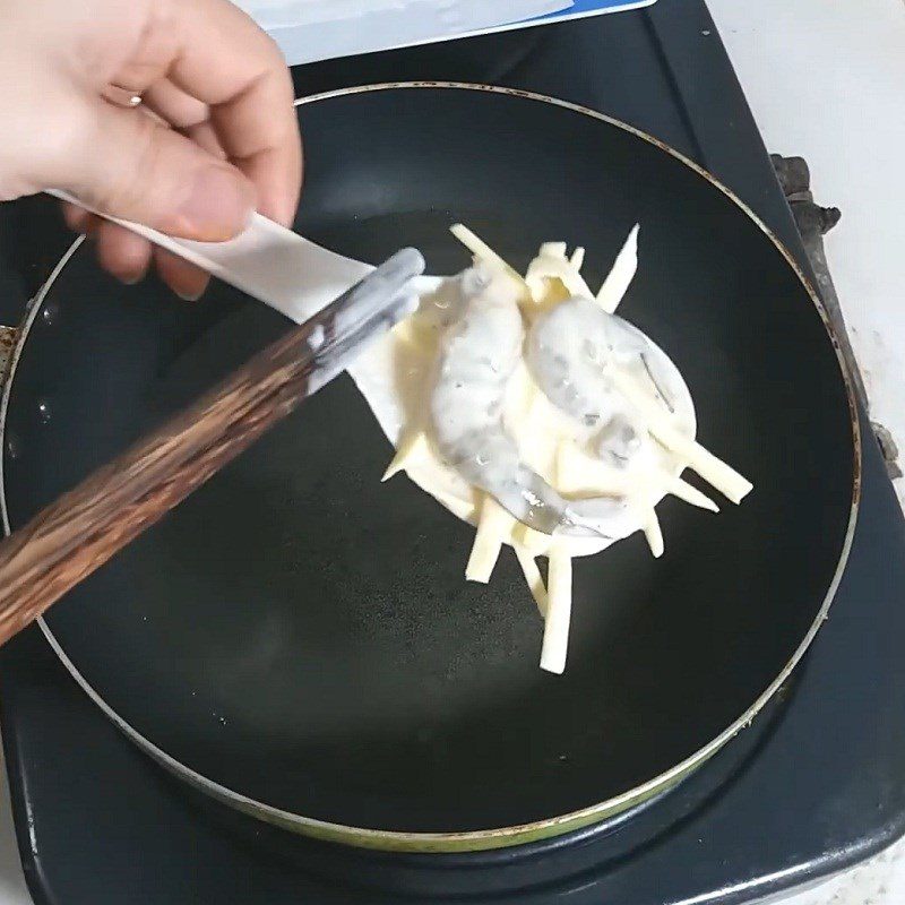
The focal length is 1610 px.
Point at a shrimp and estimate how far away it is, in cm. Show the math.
Position in the image: (482, 416)
Endpoints: (464, 278), (552, 532)
Size in pixels = sqrt((552 - 464)^2 + (532 - 278)^2) = 269 px
Real size ≈ 6.6 cm
Depth = focal length * real size / size in pixels = 1610 * 6.6 / 269 = 39.5 cm
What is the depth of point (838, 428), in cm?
40.8
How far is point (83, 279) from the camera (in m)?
0.43
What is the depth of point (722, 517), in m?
0.41
